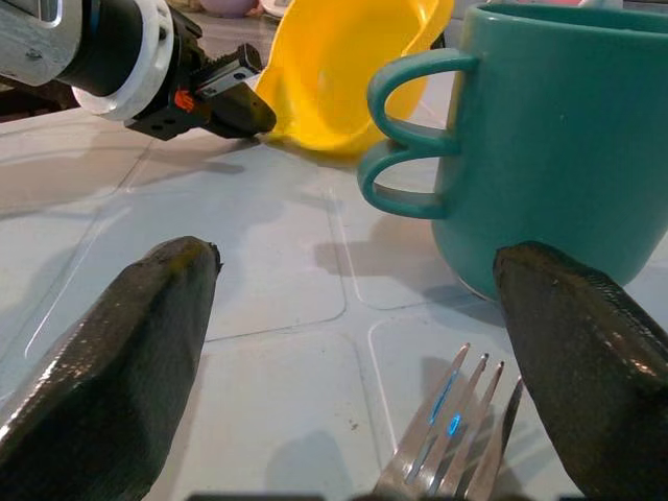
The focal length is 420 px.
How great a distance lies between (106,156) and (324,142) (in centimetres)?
13.8

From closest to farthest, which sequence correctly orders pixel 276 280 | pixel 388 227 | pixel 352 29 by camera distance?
pixel 276 280 → pixel 388 227 → pixel 352 29

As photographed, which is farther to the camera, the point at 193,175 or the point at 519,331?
the point at 193,175

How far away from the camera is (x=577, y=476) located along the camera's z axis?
0.228 ft

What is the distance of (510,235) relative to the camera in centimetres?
13.6

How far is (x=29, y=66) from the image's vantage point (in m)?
0.175

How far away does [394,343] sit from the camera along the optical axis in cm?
14.1

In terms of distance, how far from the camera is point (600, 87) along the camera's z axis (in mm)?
105

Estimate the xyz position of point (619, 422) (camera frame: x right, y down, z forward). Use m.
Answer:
(0.042, 0.026, 0.060)

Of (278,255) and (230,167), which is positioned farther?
(230,167)

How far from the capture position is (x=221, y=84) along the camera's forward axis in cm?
22.1

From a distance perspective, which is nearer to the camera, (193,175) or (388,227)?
(388,227)

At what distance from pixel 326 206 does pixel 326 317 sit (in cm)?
8.5

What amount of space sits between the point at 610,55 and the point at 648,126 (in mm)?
21

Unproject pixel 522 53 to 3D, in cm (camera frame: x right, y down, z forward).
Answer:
(5.1, -5.1, 11.3)

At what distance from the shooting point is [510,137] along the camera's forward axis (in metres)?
0.123

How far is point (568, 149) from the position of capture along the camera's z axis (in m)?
0.115

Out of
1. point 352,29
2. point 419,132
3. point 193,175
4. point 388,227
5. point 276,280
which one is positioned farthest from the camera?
point 352,29

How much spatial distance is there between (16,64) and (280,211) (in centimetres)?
12.4

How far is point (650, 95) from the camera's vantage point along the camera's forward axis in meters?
0.103

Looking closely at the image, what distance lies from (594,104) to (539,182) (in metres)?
0.024

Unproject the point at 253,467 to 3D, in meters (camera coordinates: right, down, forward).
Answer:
(-0.020, 0.056, 0.105)

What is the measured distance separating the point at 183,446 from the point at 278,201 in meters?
0.138
